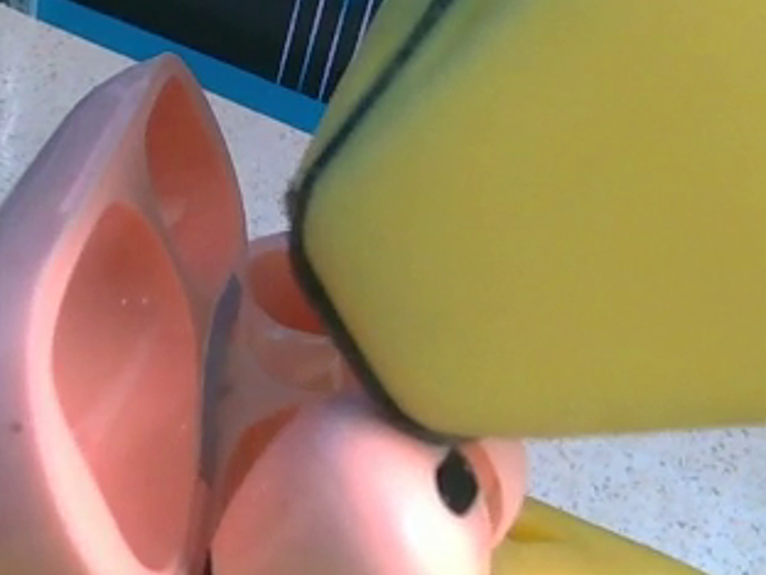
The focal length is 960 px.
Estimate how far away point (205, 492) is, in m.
0.07
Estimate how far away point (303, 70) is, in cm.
75.0
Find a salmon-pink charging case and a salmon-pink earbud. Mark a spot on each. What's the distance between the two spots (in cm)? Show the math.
Salmon-pink charging case: at (57, 468), depth ≈ 5.2 cm
Salmon-pink earbud: at (352, 541), depth ≈ 5.4 cm
Difference in the image plane ≈ 1.7 cm
Depth difference = 5.4 - 5.2 = 0.2 cm
Total distance = sqrt(difference in the image plane^2 + depth difference^2) = sqrt(1.7^2 + 0.2^2) = 1.7 cm
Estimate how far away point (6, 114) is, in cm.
62.3
